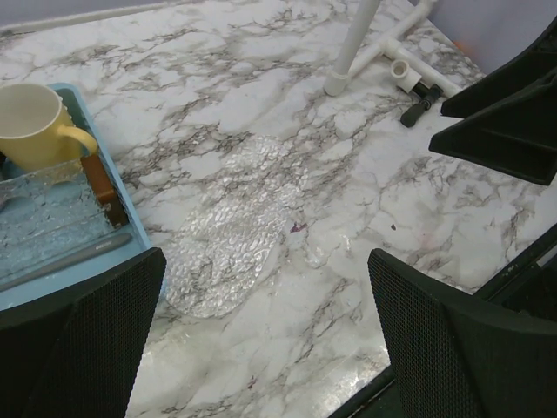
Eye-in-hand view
Sideways adjustment for the yellow mug at (39, 137)? I need it in millimeters. Answer: left: 246 mm
How far to the side of the end effector does the tray at (49, 283) lie? I need it in millimeters. Answer: left: 257 mm
Along the approach direction, how far must the gripper still advance to reach the tray at (49, 283)? I need it in millimeters. Answer: ~104 mm
Work out how far the yellow mug at (39, 137) is from the camera's viewpoint. I need it in millimeters. Answer: ~353 mm
